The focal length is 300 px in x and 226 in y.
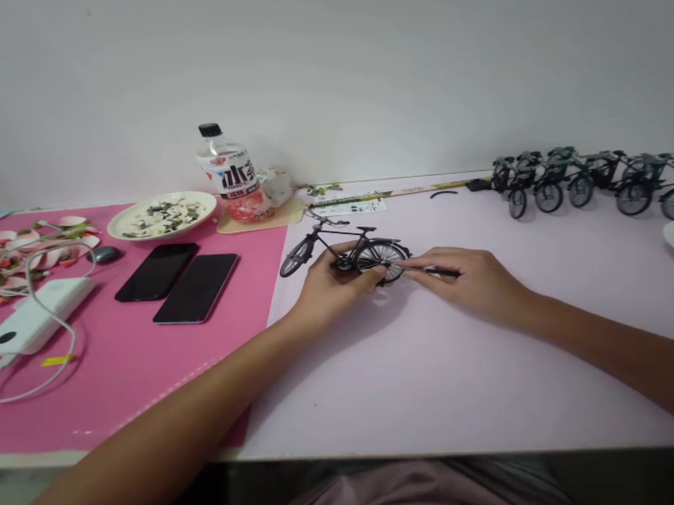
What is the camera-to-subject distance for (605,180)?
20.22 inches

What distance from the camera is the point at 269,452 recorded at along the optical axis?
0.913 feet

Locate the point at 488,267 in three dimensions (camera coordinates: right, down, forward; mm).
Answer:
(155, 20, 306)

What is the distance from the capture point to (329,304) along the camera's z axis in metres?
0.314

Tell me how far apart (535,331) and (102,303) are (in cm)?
58.1

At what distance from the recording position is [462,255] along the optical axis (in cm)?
32.3

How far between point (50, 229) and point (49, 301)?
1.285 ft

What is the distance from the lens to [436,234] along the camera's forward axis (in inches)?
19.52

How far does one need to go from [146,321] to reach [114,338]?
4.3 centimetres

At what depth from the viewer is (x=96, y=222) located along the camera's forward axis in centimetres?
70.3

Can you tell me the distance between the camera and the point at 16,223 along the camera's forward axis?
0.754m

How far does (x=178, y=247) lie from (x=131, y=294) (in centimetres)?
12.6

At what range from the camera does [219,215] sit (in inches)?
25.55

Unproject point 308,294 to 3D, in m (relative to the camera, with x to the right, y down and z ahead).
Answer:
(-0.030, 0.060, 0.328)

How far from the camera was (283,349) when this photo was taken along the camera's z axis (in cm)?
29.9

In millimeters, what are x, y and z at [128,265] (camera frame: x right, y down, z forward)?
(-378, 32, 563)
